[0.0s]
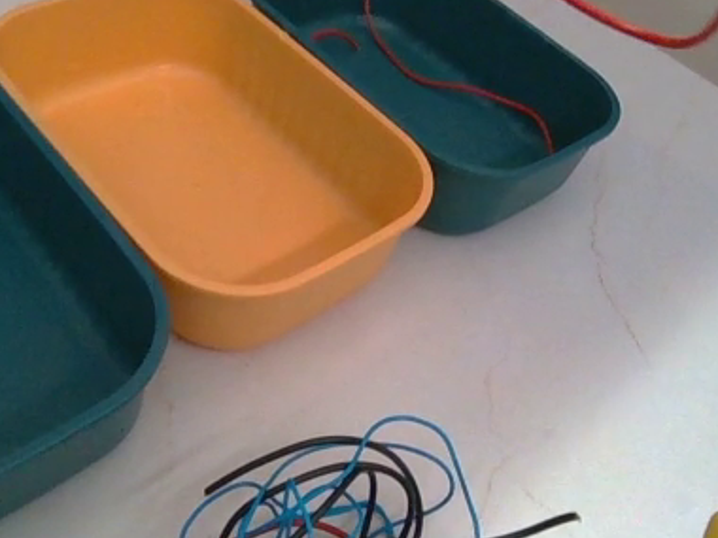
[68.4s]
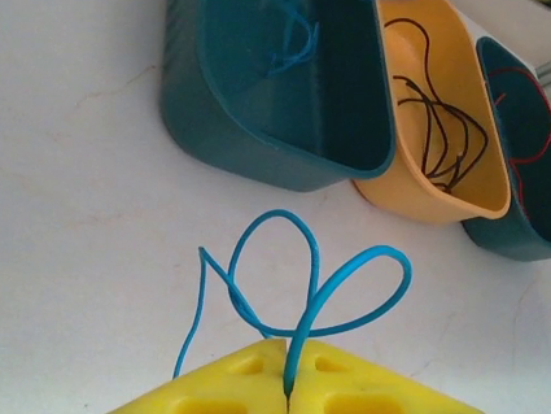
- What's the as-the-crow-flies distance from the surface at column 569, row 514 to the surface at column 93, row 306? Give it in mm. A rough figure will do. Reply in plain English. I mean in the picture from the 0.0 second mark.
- The distance is about 245 mm.
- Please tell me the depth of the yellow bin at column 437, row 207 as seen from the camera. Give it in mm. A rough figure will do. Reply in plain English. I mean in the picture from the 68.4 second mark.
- I'd estimate 396 mm.
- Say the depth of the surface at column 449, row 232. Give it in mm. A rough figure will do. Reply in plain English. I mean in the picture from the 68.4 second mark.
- Depth: 489 mm.
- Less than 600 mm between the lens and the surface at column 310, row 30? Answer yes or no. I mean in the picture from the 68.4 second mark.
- yes
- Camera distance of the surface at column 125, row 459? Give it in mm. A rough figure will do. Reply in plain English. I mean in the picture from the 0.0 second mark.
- Its depth is about 319 mm.
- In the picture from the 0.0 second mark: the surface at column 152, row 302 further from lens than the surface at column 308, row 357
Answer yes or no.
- no
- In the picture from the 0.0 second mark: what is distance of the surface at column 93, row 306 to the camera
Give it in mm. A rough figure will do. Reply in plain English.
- Estimated at 352 mm.
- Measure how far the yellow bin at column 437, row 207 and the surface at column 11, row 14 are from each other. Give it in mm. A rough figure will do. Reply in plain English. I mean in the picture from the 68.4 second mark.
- I get 315 mm.
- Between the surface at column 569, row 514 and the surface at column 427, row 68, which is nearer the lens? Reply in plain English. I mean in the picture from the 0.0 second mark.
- The closer one is the surface at column 569, row 514.
